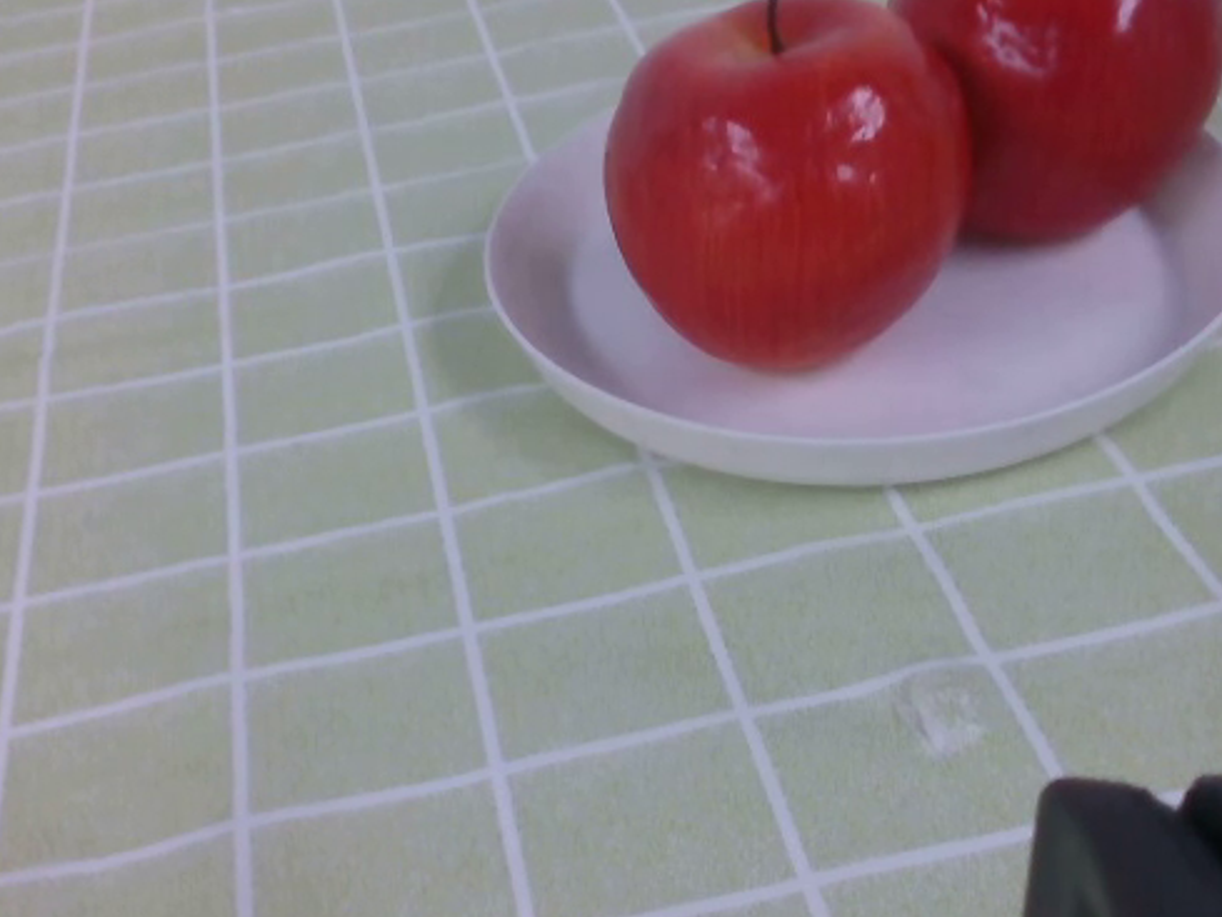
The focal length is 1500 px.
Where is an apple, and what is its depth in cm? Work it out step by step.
Pixel: (785, 141)
Endpoints: (633, 278), (945, 70)
Size in pixels = √((945 − 633)² + (278 − 70)²) = 375 px
Real size ≈ 7.8 cm
Distance from the camera = focal length × real size / size in pixels = 1500 × 7.8 / 375 = 31.2 cm
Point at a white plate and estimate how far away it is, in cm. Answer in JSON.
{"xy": [1035, 346], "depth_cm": 35.3}
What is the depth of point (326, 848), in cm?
27.6
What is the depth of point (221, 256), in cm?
44.2
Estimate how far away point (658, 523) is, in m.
0.33
